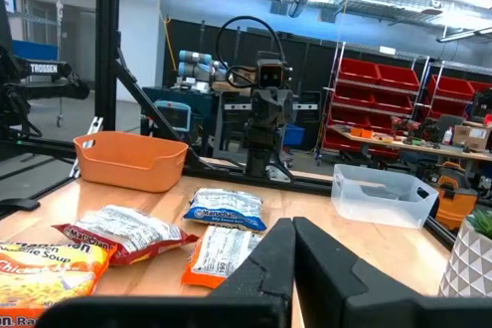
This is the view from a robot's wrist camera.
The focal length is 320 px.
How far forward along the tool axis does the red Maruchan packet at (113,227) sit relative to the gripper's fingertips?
25.5 centimetres
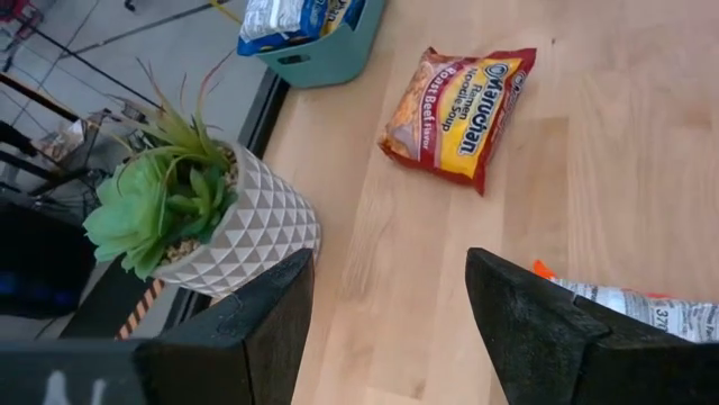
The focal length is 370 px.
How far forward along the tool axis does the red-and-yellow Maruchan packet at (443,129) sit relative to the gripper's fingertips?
22.6 centimetres
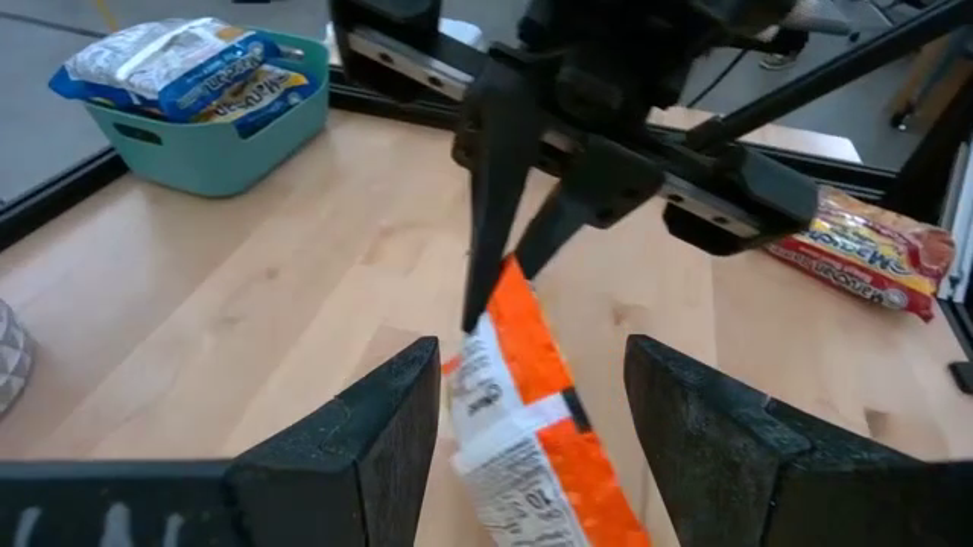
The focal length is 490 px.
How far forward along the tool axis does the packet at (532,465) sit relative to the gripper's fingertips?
2.4 centimetres
